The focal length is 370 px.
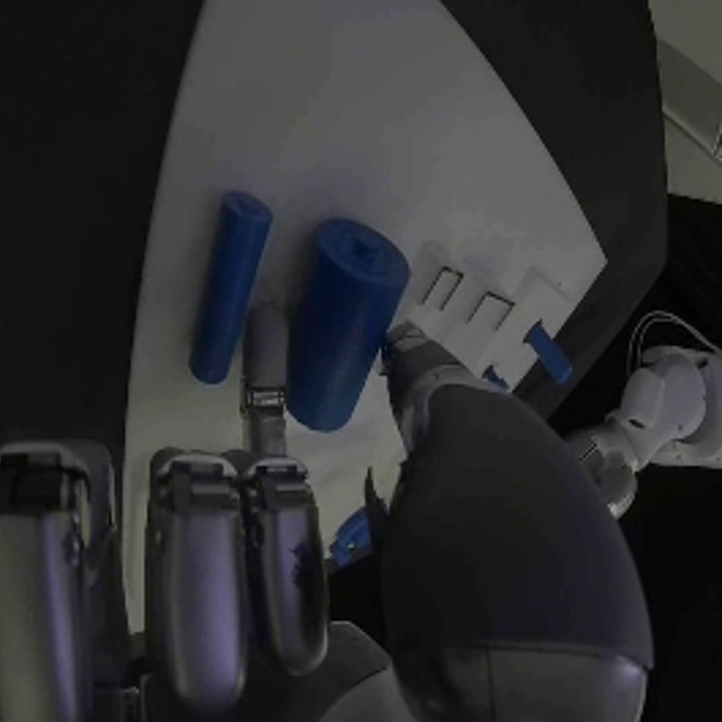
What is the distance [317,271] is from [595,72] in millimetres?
171

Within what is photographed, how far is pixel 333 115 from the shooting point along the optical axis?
0.101 metres

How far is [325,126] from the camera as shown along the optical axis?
0.102m

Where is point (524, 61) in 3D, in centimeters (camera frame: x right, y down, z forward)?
(6.7, -9.7, 12.5)

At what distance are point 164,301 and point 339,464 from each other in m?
0.150

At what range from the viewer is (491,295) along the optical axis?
18.1 centimetres

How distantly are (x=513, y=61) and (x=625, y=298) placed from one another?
0.493 metres

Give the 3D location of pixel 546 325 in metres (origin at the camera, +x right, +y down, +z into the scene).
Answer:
(0.163, -0.028, 0.305)

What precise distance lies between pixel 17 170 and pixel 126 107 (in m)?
0.030

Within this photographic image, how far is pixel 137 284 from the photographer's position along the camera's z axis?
3.90 inches

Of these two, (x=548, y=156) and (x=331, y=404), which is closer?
(x=331, y=404)

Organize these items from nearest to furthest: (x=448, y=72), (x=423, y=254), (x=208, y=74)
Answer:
(x=208, y=74) < (x=448, y=72) < (x=423, y=254)

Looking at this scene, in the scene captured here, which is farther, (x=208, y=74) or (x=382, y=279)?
(x=382, y=279)

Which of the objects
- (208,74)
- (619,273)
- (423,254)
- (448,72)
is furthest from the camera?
(619,273)

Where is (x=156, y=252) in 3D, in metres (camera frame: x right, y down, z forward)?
(-0.057, -0.026, 0.093)

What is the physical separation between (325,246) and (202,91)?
50 mm

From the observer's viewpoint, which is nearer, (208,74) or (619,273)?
(208,74)

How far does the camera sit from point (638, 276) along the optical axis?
1.515 ft

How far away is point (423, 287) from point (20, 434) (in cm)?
16.7

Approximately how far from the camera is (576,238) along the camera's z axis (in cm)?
24.7

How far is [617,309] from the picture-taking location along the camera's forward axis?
19.25 inches

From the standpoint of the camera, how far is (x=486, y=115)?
13.3 centimetres

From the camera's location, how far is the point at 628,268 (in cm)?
39.5
